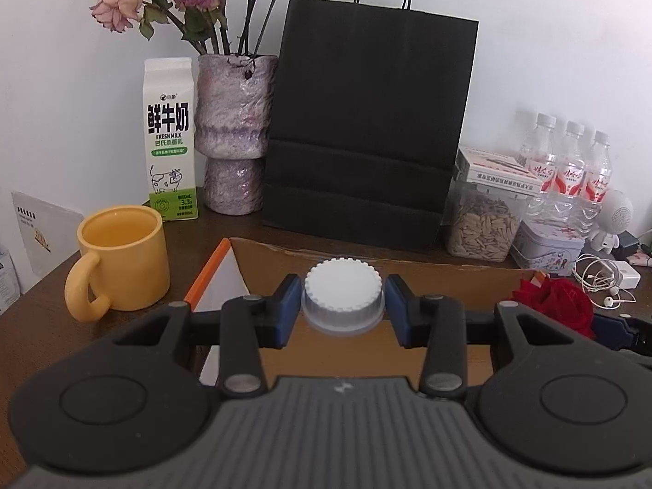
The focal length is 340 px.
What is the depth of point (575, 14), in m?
0.43
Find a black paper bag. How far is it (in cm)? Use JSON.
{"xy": [369, 120], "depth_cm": 43.9}
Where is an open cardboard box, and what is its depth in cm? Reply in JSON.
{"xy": [426, 280], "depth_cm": 32.9}
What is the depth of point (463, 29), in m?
0.37
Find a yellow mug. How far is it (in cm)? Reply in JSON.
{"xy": [126, 254], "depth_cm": 26.4}
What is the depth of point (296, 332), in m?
0.31
